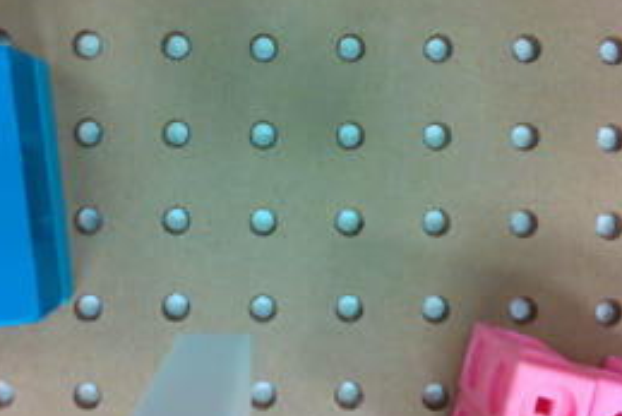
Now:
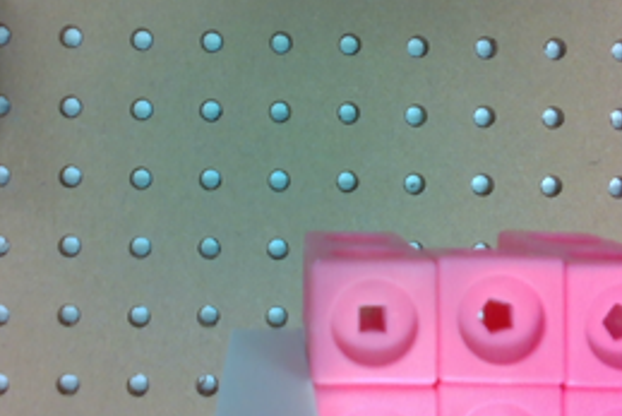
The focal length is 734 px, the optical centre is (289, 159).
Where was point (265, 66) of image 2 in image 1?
[416, 165]
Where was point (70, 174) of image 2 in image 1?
[176, 303]
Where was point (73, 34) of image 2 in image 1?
[177, 130]
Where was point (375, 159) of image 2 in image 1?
[556, 281]
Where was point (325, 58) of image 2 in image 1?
[492, 155]
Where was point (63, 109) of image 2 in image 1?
[166, 223]
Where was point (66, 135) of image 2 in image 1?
[170, 256]
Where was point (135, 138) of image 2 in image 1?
[256, 258]
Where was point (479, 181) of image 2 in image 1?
out of view
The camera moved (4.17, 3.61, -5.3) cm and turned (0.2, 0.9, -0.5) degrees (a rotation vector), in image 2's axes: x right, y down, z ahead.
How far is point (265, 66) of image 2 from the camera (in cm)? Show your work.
Match in image 1: (416, 165)
Lens distortion: small
With the camera's turn undone = (416, 165) rotated by (-0.2, -0.9, 0.5) degrees = (404, 169)
Shift in x = 404 − 265 = 139 px
Pixels from centre = 404 − 289 = 115 px
Depth = (focal length × move right − pixels from centre × move ahead) / shift = (734 × 4.17 − 115 × (-5.3)) / 139 = (3060.78 − (-609.5)) / 139 = 3670.28 / 139 = 26.4 cm
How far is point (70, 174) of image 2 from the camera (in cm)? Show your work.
Match in image 1: (176, 303)
Lens distortion: small
With the camera's turn undone = (176, 303) rotated by (-0.2, -0.9, 0.5) degrees = (163, 305)
Shift in y = 305 − 174 = 131 px
Pixels from centre = 305 − 159 = 146 px
Depth = (focal length × move down − pixels from centre × move ahead) / shift = (734 × 3.61 − 146 × (-5.3)) / 131 = (2649.74 − (-773.8)) / 131 = 3423.54 / 131 = 26.1 cm
